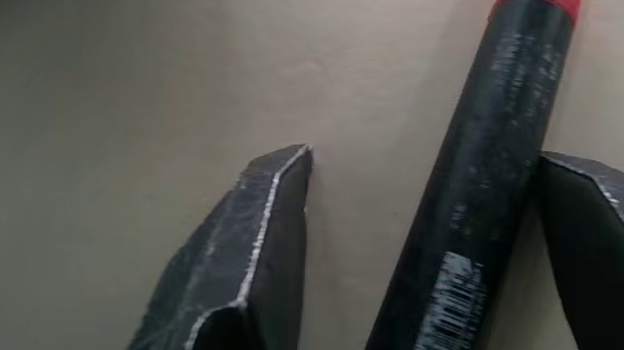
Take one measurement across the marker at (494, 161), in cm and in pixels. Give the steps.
Real size ~ 1.6 cm
Edges: (443, 142), (532, 175)
Apparent size = sqrt((532 - 443)**2 + (175 - 142)**2) = 95 px
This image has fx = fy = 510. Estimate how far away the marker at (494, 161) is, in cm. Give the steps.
Depth = focal length * real size / apparent size = 510 * 1.6 / 95 = 8.6 cm
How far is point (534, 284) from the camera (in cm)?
8.9
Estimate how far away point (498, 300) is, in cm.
8.1
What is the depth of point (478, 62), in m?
0.10
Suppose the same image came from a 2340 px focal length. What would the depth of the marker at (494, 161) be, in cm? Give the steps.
Depth = focal length * real size / apparent size = 2340 * 1.6 / 95 = 39.4 cm
